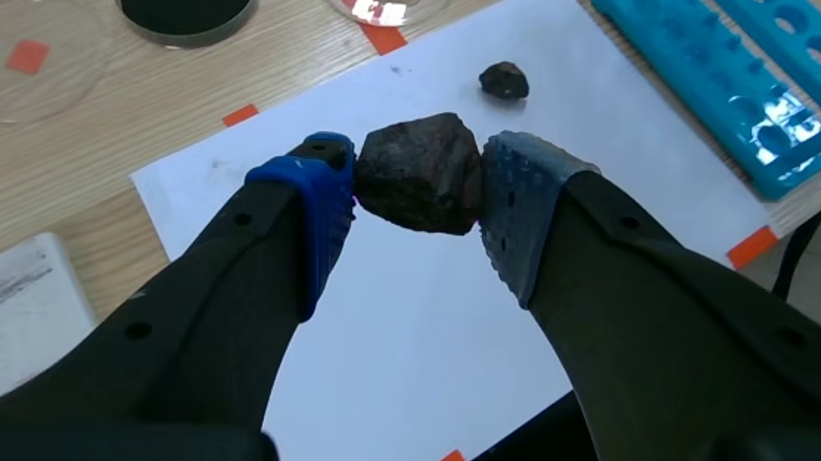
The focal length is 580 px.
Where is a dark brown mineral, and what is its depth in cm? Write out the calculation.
Pixel: (417, 170)
Edges: (354, 173), (482, 173)
Apparent size = 482 − 354 = 128 px
Physical size ≈ 3.1 cm
Distance from the camera = focal length × physical size / apparent size = 580 × 3.1 / 128 = 14.0 cm
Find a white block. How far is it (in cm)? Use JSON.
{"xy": [8, 302], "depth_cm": 26.4}
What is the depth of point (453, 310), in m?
0.29
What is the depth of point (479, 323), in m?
0.29
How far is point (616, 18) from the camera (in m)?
0.37
